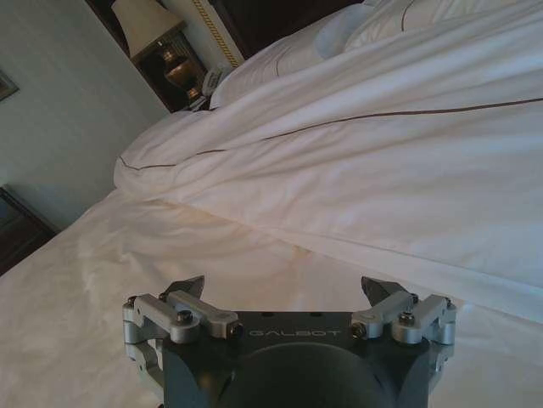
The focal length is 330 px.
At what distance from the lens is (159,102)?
126.89 inches

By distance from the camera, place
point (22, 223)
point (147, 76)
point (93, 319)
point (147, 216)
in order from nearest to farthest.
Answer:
point (93, 319), point (147, 216), point (22, 223), point (147, 76)

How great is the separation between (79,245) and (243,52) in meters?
1.36

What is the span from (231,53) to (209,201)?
164.3 cm

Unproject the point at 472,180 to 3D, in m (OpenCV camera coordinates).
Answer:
(0.177, -0.022, 0.285)

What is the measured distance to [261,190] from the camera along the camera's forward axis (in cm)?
47.2

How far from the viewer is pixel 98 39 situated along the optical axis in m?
2.88

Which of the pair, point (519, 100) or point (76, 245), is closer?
point (519, 100)

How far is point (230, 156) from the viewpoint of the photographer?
0.58 meters

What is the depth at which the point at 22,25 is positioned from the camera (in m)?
2.58

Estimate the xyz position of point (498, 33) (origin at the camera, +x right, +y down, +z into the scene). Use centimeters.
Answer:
(26.7, -20.0, 38.1)

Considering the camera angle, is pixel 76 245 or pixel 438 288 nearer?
pixel 438 288

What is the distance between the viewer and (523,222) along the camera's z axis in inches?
9.67

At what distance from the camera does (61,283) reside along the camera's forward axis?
2.639ft

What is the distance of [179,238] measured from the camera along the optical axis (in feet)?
2.16

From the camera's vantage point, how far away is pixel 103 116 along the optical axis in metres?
2.96

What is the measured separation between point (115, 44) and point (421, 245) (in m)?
3.40

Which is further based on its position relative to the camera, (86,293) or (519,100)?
(86,293)

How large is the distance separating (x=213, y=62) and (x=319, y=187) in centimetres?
206.5

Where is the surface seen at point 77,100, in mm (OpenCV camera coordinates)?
(-1638, -913, 2843)

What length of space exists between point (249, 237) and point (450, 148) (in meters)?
0.32

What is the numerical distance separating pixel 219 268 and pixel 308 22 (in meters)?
1.33

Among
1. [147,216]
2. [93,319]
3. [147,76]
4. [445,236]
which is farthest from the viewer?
[147,76]
